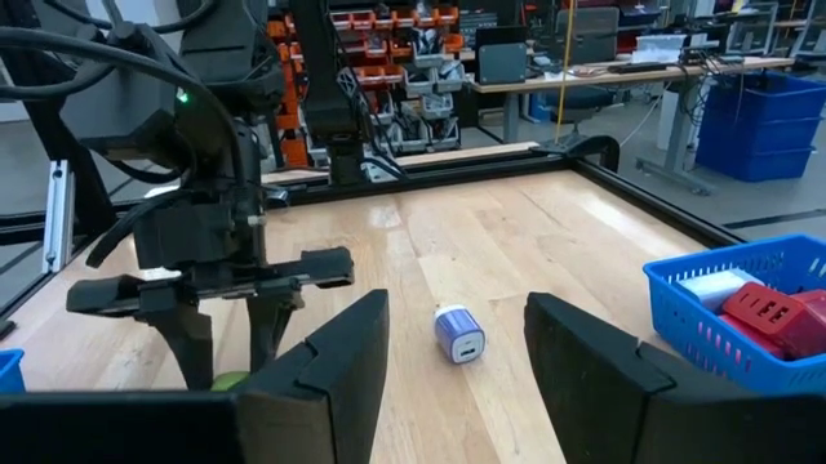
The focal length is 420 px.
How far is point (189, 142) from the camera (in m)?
0.24
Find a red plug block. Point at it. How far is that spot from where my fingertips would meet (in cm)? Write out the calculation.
Where the fingertips would meet: pixel (455, 304), depth ≈ 10.9 cm
Red plug block: pixel (772, 313), depth ≈ 25.9 cm
Forward = object depth − fingertip depth = 25.9 − 10.9 = 15.0 cm
Right of the fingertips ≈ 21.4 cm
Down from the fingertips ≈ 3.2 cm
Total distance = √(forward² + right² + down²) = √(15.0² + 21.4² + 3.2²) = 26.3 cm
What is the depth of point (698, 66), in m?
2.35
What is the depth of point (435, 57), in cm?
211.2
